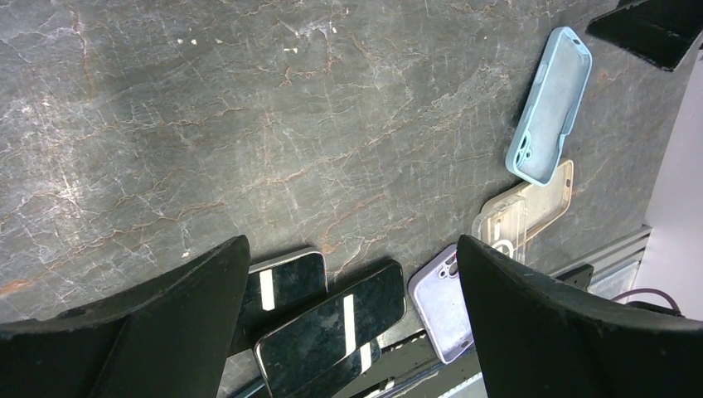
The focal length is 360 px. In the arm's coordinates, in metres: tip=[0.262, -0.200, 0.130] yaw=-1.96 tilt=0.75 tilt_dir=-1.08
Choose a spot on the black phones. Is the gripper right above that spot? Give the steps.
Black phones: pixel (332, 319)
Spot straight below the gripper: (265, 178)
Error right in the image ≈ 0.041 m
Error up in the image ≈ -0.126 m
Image right, in the arm's axes = (cos(yaw), sin(yaw)) = (cos(-1.96), sin(-1.96)) = (-0.379, -0.925)
Image up, in the arm's axes = (-sin(yaw), cos(yaw)) = (0.925, -0.379)
Move = error right × image right + error up × image up = 0.041 × (-0.379, -0.925) + (-0.126) × (0.925, -0.379) = (-0.132, 0.010) m
Goal = tip + move = (0.262, -0.200) + (-0.132, 0.010) = (0.130, -0.190) m
Distance to move = √((-0.132)² + 0.010²) = 0.132 m
Lined up (within 0.02 m)? 0.132 ≥ 0.02, so no
